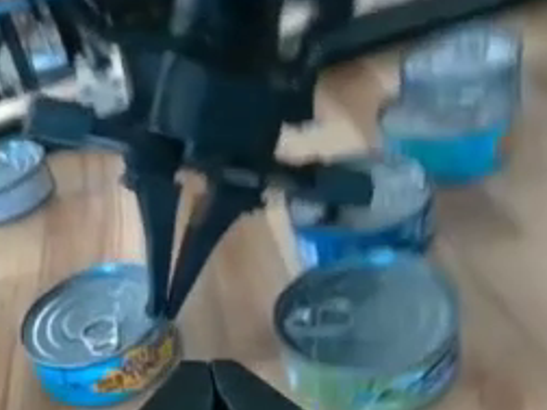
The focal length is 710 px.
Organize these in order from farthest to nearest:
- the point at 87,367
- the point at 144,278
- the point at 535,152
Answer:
the point at 535,152
the point at 144,278
the point at 87,367

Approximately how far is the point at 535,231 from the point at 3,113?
1.830 feet

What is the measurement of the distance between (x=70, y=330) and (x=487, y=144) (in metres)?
0.286

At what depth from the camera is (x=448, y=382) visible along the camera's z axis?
0.330 m

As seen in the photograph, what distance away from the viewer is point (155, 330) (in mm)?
369

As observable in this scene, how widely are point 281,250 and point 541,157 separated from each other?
7.04 inches

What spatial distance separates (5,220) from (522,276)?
38.3 cm

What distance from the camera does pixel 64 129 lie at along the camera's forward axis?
341 mm

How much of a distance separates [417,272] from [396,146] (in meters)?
0.152

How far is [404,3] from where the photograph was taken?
0.745 metres

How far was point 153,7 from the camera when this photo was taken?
59.1 cm

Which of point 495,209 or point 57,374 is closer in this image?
point 57,374

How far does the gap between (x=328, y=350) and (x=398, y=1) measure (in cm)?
51.6

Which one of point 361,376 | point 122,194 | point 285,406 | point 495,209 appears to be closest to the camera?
point 285,406

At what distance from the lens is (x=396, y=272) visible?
0.360 metres

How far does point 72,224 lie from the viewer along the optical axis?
1.744 ft

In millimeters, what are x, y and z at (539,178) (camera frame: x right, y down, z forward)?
(159, -14, 469)

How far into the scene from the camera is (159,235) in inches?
14.31

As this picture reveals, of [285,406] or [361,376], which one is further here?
[361,376]

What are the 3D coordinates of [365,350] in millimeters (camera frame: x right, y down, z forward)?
(40, 65, 321)

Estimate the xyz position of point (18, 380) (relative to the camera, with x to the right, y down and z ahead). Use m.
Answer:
(-0.149, 0.103, 0.388)

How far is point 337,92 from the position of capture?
25.13 inches

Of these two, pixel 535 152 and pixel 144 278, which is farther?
pixel 535 152
